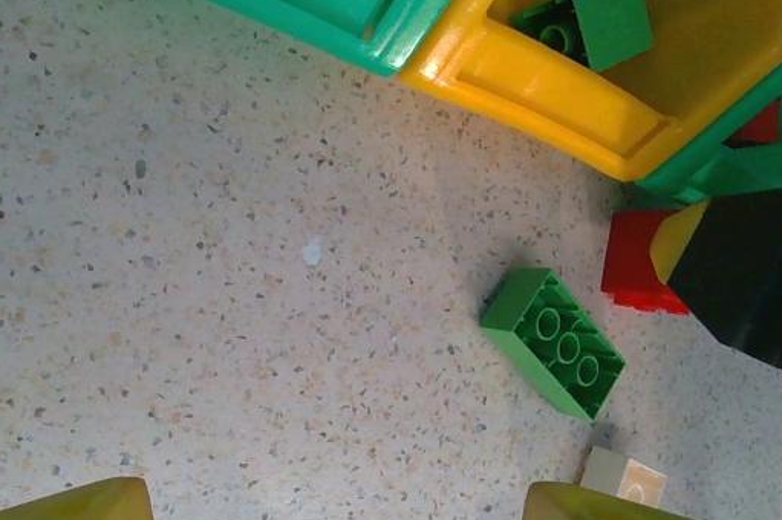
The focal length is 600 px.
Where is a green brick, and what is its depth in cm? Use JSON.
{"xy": [533, 318], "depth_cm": 23.3}
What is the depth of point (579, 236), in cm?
27.2
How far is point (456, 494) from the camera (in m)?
0.248
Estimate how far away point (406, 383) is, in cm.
23.2
